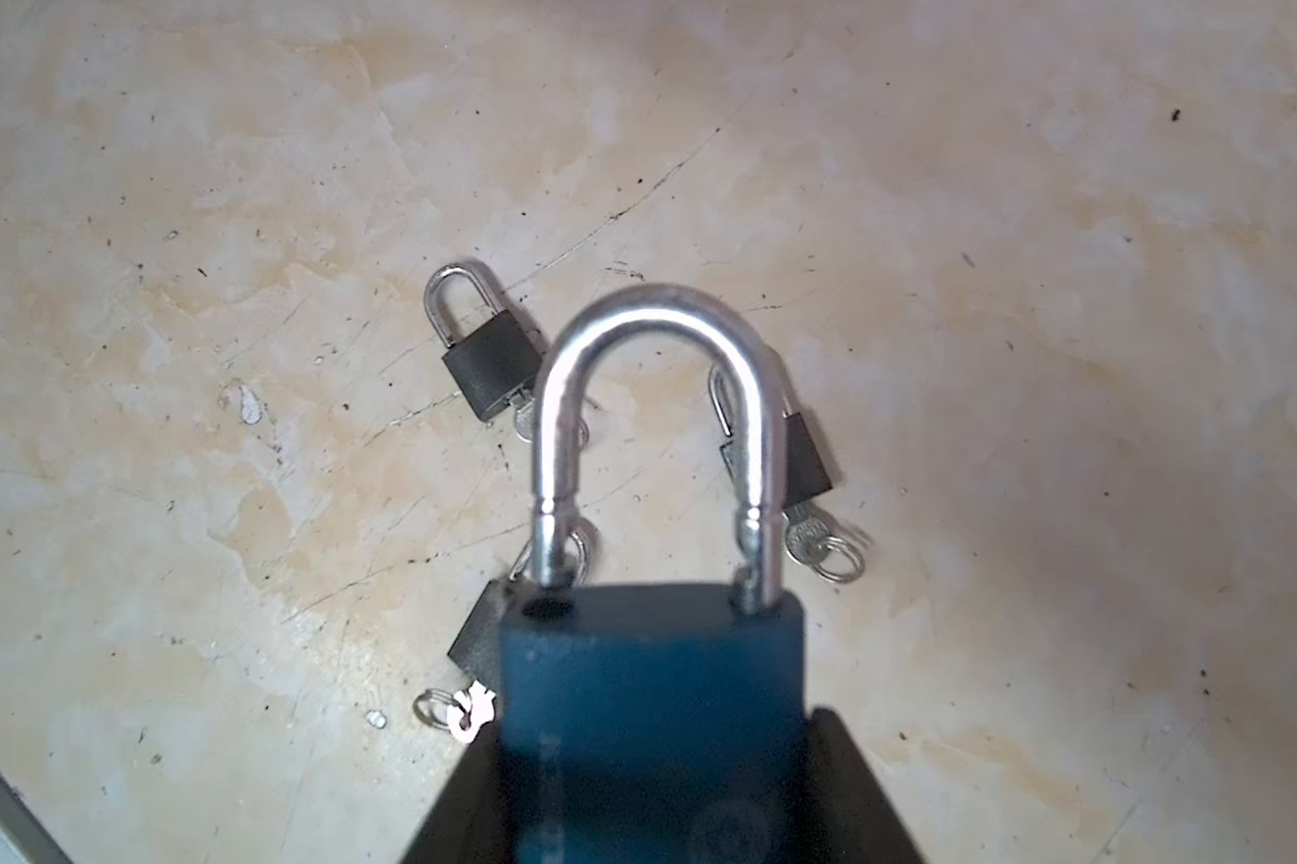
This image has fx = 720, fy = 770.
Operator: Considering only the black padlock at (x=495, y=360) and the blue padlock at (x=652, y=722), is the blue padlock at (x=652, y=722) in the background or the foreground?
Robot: The foreground
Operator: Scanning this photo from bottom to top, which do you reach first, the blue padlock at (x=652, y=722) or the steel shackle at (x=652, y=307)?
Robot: The blue padlock
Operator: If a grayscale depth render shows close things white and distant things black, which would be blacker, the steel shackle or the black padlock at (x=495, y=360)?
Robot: The black padlock
